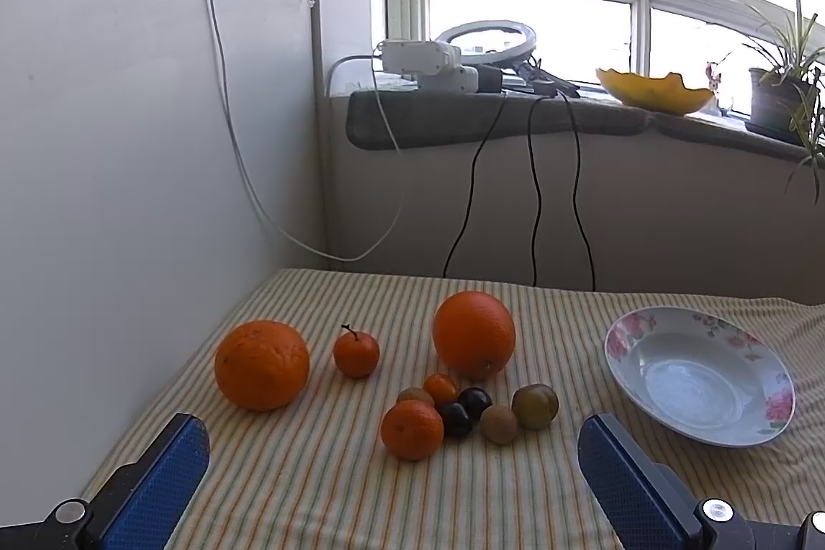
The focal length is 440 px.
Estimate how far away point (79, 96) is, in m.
0.215
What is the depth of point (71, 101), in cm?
20.9
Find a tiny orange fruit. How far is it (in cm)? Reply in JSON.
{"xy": [412, 425], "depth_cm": 26.3}
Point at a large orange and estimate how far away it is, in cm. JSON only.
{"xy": [264, 357], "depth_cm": 29.9}
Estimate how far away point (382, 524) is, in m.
0.227
